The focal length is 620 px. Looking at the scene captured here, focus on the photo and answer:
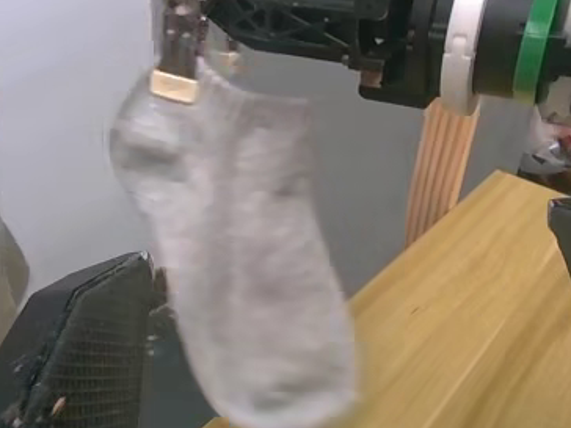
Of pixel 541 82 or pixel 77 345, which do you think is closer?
pixel 77 345

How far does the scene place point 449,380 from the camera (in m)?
0.408

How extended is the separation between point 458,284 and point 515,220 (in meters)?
0.110

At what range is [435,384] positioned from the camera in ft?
1.326

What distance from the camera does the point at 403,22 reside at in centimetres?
22.6

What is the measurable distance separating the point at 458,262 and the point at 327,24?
321 mm

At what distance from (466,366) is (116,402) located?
0.371m

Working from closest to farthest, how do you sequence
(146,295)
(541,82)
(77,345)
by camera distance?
(77,345)
(146,295)
(541,82)

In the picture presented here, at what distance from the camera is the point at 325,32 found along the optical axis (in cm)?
23.3

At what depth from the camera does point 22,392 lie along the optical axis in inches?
2.59

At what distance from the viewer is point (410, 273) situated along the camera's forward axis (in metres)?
0.497

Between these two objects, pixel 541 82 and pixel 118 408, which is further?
pixel 541 82

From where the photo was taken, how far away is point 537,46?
207mm

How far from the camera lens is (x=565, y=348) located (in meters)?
0.427

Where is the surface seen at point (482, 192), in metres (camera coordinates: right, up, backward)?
(0.190, 0.021, -0.591)

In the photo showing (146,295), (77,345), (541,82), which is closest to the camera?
(77,345)

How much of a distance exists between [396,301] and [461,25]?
0.951ft

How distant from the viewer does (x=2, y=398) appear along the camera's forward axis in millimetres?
65

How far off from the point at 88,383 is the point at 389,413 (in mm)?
333

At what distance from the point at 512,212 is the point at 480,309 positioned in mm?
139

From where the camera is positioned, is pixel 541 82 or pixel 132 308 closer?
pixel 132 308

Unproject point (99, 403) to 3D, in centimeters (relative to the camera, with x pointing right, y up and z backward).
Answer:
(-2.4, -2.4, -7.9)

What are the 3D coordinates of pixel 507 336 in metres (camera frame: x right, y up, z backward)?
(0.160, -0.088, -0.439)
